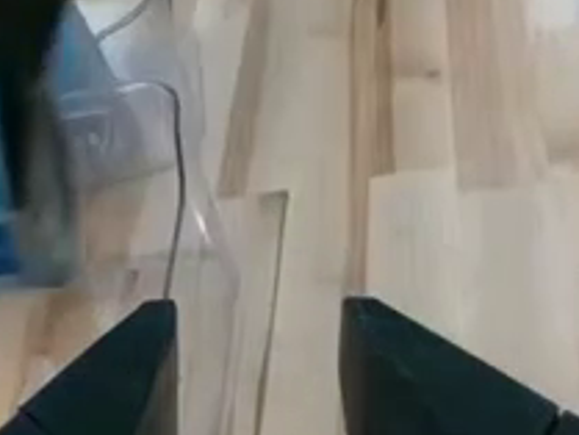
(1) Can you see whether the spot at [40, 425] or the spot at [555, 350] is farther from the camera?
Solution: spot at [555, 350]
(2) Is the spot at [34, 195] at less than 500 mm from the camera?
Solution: Yes
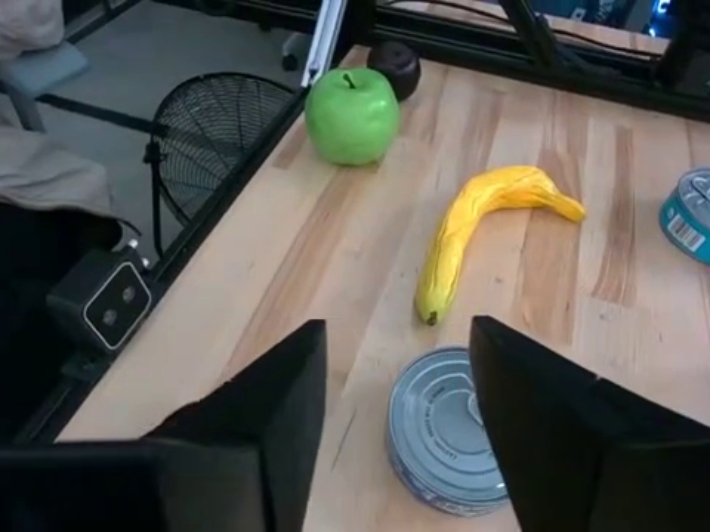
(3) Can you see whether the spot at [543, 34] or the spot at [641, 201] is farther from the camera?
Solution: spot at [543, 34]
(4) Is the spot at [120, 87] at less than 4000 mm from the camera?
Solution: Yes
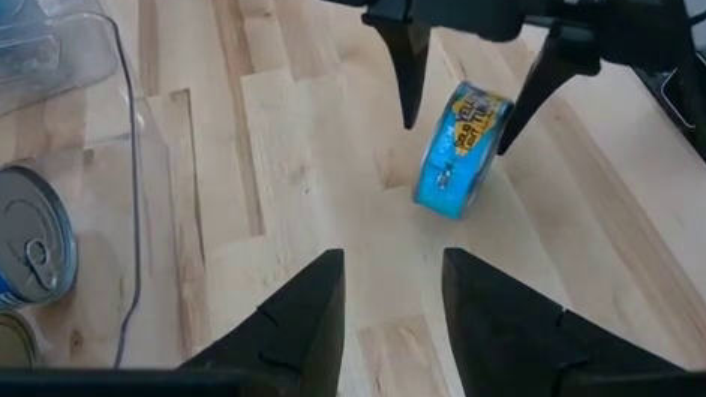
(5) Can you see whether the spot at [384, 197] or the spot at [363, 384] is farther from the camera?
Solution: spot at [384, 197]
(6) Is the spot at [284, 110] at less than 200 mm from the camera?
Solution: No
